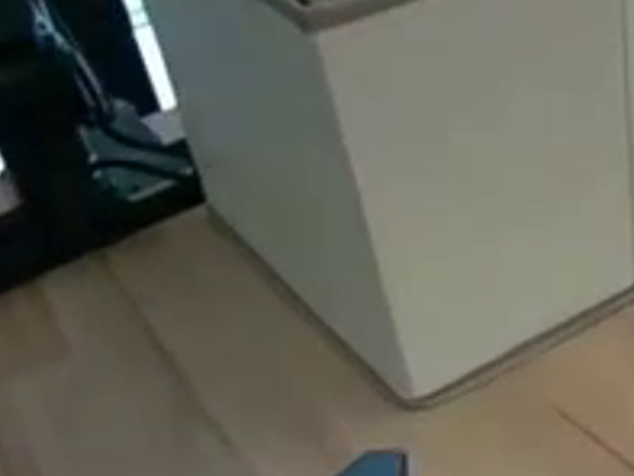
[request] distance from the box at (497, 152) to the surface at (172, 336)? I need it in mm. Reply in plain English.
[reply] The distance of the box at (497, 152) from the surface at (172, 336) is about 271 mm.
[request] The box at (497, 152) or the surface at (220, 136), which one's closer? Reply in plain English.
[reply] The surface at (220, 136) and the box at (497, 152) differ in depth, and the closer of them is the box at (497, 152).
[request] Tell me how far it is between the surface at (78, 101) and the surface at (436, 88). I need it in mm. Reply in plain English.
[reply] Straight-line distance, the surface at (78, 101) to the surface at (436, 88): 363 mm.
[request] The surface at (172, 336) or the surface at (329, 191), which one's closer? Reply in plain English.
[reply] Of the surface at (329, 191) and the surface at (172, 336), nearest the camera position is the surface at (329, 191).
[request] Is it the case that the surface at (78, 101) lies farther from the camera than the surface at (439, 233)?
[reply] yes
